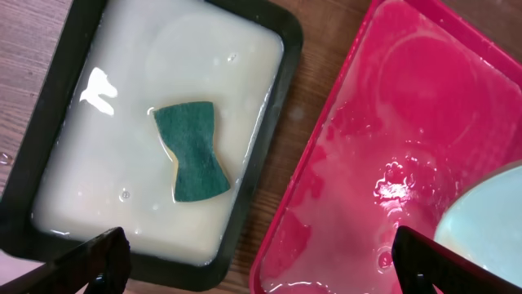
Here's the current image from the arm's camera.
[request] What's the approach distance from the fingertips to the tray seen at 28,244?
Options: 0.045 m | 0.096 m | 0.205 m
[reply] 0.096 m
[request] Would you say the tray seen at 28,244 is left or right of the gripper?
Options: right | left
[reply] left
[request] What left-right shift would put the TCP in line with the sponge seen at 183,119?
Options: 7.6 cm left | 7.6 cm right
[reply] 7.6 cm left
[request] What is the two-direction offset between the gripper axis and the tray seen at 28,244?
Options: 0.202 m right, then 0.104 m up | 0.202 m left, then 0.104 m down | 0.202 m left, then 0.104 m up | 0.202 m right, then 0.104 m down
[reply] 0.202 m left, then 0.104 m down
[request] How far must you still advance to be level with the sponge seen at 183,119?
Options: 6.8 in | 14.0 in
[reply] 6.8 in
